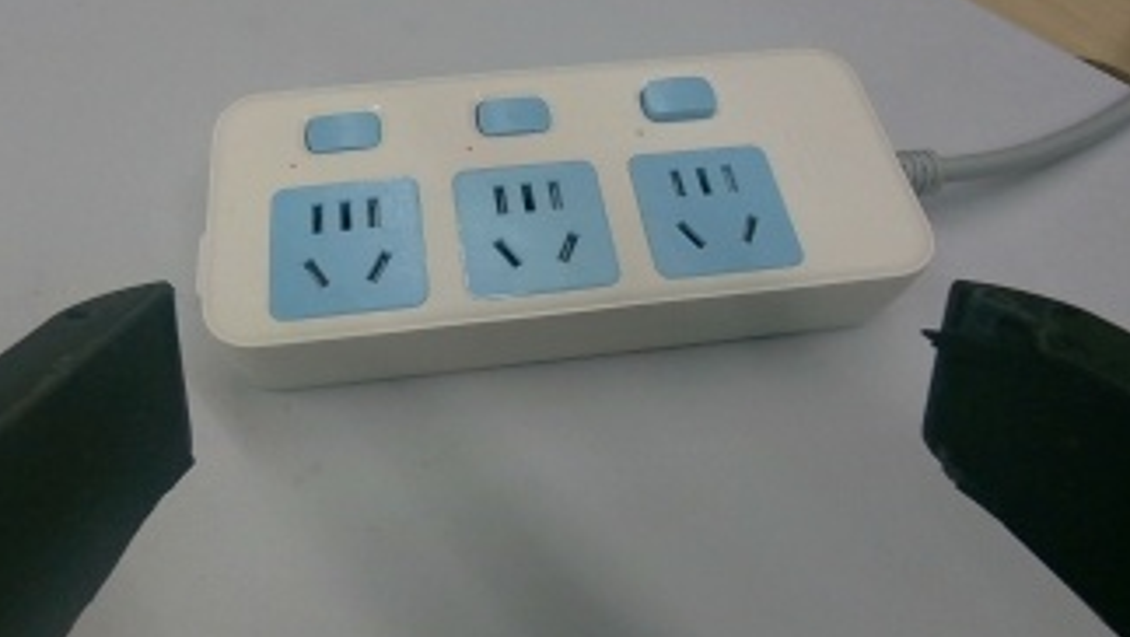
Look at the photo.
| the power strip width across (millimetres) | 74 |
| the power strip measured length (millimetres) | 165 |
